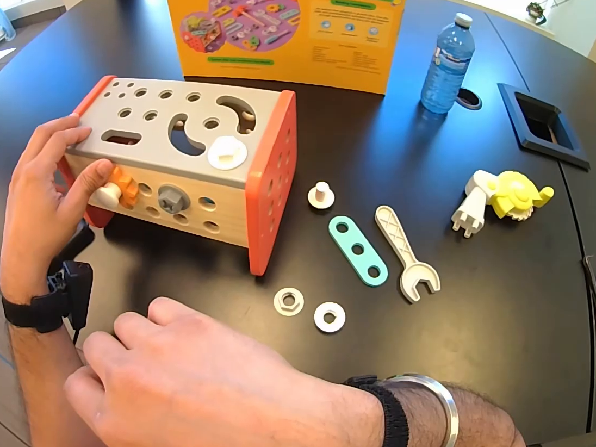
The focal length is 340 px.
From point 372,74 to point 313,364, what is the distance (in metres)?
0.459

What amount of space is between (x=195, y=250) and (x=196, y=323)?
26.6 cm

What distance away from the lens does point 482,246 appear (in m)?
0.423

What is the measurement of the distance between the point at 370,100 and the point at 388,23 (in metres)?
0.156

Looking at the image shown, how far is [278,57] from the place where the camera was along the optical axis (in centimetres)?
52.3

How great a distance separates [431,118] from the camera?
1.775 ft

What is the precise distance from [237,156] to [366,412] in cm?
21.5

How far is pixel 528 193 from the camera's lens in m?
0.417

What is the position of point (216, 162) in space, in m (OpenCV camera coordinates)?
(-0.068, -0.051, 0.272)

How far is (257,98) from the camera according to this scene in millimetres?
319

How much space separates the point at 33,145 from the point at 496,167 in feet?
2.124

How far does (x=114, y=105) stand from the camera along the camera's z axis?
0.317 m

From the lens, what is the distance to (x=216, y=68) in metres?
0.557

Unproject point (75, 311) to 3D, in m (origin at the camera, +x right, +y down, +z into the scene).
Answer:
(-0.229, 0.096, 0.284)

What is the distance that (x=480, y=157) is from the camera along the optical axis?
513 millimetres

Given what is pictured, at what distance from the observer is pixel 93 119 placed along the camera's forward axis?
1.003 feet

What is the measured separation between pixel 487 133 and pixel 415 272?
34.6cm

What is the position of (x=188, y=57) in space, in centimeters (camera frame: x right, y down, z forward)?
(-19.9, -30.3, 53.4)
